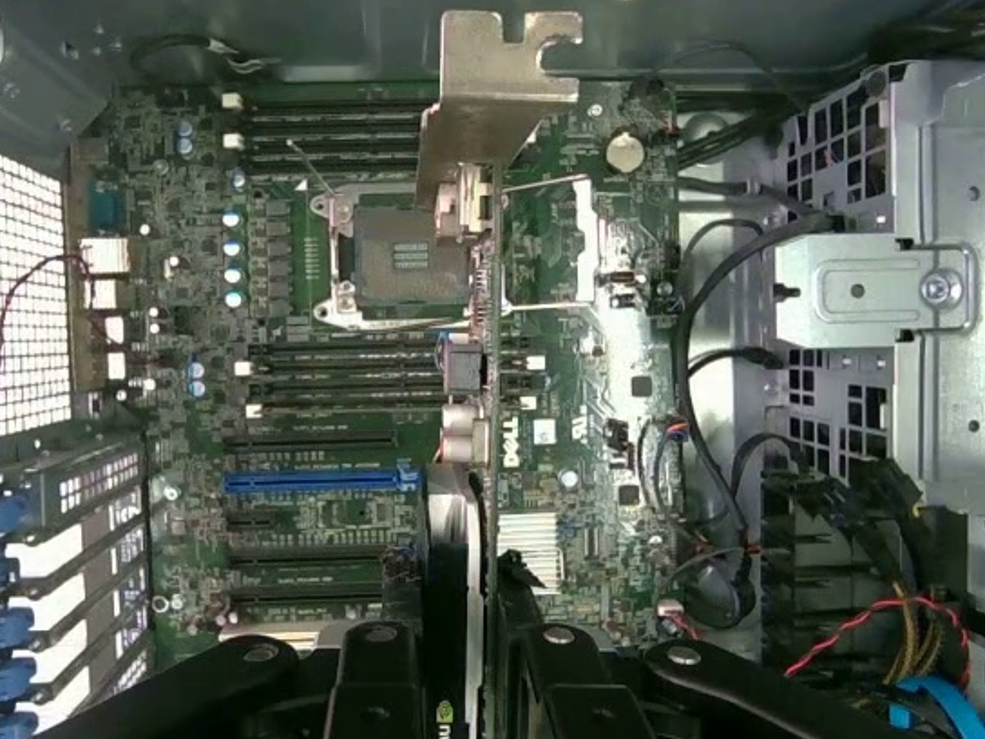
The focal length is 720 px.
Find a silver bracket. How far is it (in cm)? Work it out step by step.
Pixel: (853, 290)
Edges: (777, 290), (975, 290)
Size in pixels = 975 - 777 = 198 px
Real size: about 8.3 cm
Depth = focal length * real size / size in pixels = 720 * 8.3 / 198 = 30.2 cm
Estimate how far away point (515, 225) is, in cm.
37.2
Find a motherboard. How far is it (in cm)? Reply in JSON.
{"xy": [294, 323], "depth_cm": 37.2}
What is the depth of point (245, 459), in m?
0.374
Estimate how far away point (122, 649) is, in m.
0.337
